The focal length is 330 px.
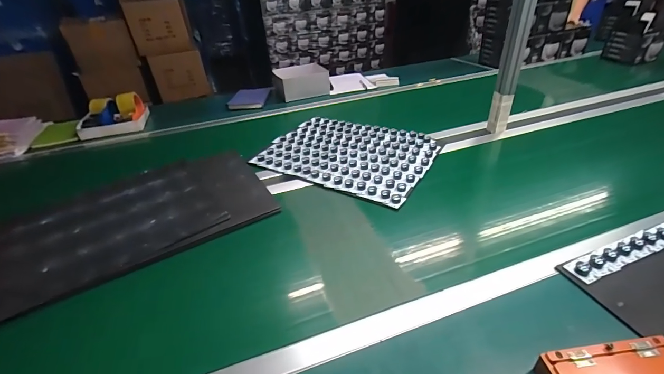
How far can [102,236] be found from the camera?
70.2 cm

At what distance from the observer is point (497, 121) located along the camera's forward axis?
993mm

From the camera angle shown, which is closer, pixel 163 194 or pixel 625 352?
pixel 625 352

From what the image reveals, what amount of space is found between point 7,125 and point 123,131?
0.43m

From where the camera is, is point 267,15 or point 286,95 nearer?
point 286,95

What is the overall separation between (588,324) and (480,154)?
0.64 m

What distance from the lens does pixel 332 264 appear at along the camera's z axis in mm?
626

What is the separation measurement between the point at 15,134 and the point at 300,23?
1.76 meters

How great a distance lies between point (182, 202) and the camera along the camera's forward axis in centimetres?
79.4

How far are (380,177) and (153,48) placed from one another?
2.15m

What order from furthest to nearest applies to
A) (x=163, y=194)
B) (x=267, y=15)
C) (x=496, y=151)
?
1. (x=267, y=15)
2. (x=496, y=151)
3. (x=163, y=194)

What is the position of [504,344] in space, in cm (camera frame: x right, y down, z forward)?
(24.7, 22.5, 47.7)

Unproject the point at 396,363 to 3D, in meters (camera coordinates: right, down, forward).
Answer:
(0.090, 0.247, 0.467)

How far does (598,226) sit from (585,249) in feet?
0.29

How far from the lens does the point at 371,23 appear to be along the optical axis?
2.49m

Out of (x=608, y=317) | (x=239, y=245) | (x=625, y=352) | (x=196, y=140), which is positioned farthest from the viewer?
(x=196, y=140)

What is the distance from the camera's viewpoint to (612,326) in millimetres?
483

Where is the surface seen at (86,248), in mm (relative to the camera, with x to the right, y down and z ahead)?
(-498, 125, 677)

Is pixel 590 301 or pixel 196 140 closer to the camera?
pixel 590 301

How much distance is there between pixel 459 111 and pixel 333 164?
696 millimetres

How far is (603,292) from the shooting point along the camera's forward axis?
1.733 ft

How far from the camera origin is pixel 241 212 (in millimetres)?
756

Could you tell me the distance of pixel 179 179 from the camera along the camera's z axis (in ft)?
2.86
